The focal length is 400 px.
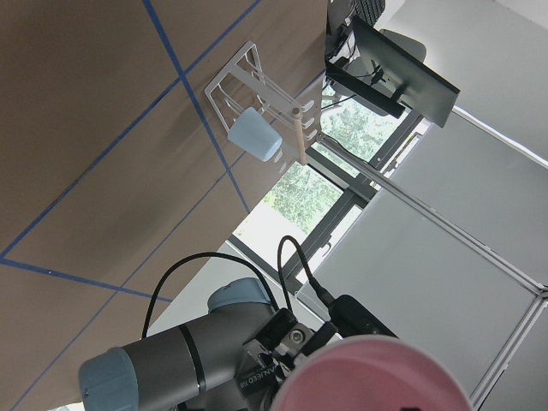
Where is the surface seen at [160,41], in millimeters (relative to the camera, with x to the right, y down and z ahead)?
(-164, -239, 572)

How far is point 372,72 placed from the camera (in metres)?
1.254

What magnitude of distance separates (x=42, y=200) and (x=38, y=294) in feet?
0.761

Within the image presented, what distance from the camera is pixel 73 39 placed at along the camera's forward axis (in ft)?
1.513

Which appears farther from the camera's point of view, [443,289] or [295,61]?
[443,289]

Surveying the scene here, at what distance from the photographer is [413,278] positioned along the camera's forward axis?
93.55 inches

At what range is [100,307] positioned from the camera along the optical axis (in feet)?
3.097

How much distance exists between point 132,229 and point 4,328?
28.1cm

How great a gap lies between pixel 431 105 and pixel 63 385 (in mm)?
1276

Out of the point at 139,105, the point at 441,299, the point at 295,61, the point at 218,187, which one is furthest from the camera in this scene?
the point at 441,299

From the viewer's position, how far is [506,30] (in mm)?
2057

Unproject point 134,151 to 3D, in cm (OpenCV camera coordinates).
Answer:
(-23.8, -9.7, 68.0)

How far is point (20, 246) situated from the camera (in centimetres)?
60.5

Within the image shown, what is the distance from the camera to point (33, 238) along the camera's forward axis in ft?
2.024

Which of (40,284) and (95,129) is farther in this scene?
(40,284)

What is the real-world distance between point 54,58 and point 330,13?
2.492 ft

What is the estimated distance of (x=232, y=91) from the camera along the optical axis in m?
0.813

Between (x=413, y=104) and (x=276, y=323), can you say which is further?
(x=413, y=104)

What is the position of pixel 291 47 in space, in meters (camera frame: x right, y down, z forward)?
(0.038, -0.360, 0.894)

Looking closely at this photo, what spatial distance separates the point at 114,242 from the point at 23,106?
0.401 meters

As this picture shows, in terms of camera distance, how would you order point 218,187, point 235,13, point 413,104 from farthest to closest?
1. point 413,104
2. point 218,187
3. point 235,13

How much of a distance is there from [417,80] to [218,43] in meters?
0.589

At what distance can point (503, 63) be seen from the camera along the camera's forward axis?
7.326 feet
